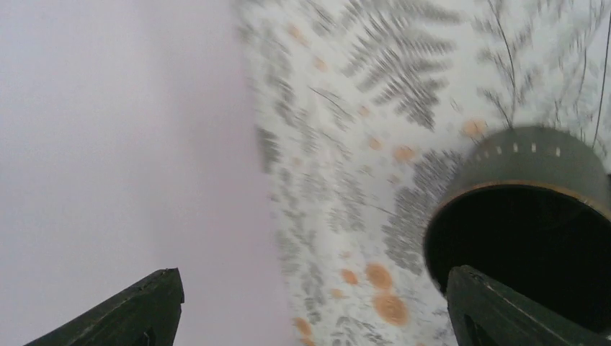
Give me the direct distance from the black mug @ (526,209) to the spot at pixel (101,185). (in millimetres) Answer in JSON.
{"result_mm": 311}
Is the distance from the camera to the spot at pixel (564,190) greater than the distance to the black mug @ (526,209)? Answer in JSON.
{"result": false}
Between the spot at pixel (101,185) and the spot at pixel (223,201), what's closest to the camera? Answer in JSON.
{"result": "spot at pixel (101,185)"}
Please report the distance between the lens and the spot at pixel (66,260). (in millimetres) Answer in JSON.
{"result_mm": 218}
